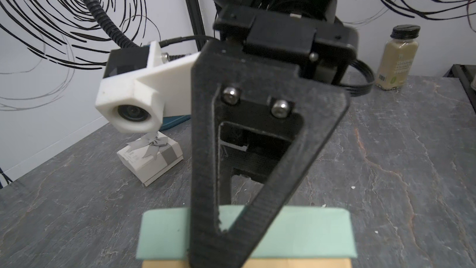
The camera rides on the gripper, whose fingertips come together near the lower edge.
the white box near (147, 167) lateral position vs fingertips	15 centimetres to the left.
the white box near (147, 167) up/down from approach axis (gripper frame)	7 centimetres down.
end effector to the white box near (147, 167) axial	19 centimetres.
